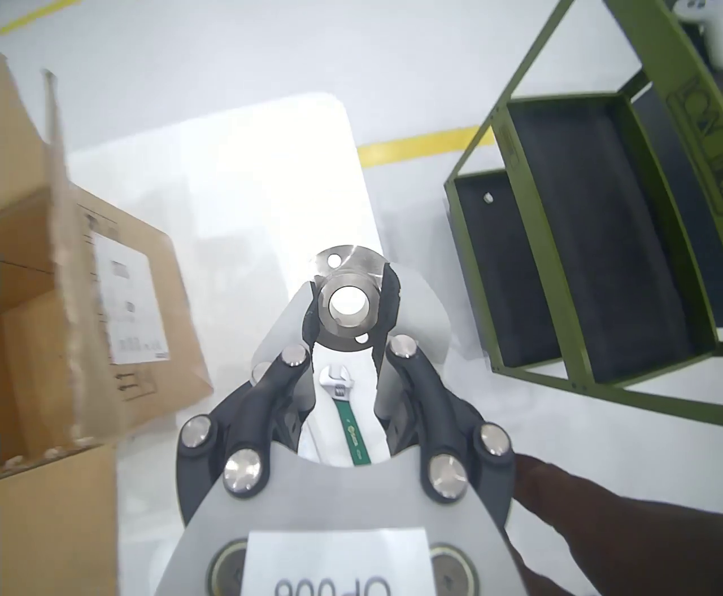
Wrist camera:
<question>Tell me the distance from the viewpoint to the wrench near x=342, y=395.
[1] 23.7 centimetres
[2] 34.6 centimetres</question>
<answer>2</answer>
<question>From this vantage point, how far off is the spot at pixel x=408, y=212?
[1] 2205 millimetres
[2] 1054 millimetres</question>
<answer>2</answer>
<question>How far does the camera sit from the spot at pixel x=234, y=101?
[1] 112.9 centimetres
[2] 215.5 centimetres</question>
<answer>1</answer>
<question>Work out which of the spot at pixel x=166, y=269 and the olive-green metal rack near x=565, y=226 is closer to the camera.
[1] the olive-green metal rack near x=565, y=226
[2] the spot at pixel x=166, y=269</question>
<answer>2</answer>
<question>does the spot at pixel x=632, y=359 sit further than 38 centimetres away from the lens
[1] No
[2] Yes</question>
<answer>2</answer>
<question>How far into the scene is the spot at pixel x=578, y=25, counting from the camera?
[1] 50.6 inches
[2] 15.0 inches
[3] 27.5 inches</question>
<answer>1</answer>
